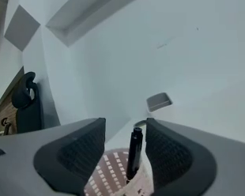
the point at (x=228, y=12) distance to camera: 12.7 inches
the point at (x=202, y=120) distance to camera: 13.0 inches
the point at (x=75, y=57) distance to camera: 30.3 inches
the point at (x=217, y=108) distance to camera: 13.3 inches
